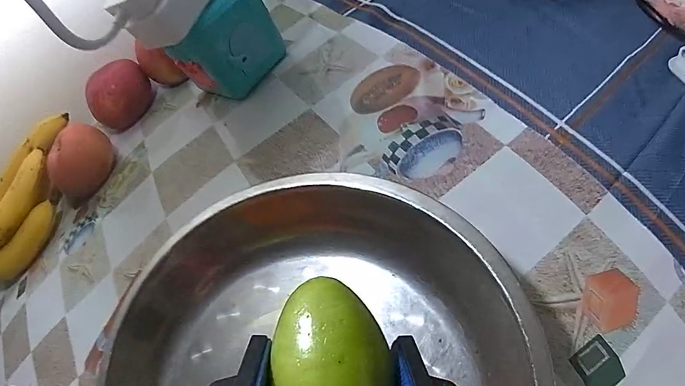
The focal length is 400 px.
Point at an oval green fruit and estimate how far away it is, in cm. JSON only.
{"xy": [331, 365], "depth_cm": 9.5}
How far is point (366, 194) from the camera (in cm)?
18.7
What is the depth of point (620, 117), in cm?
18.1
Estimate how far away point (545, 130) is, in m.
0.198
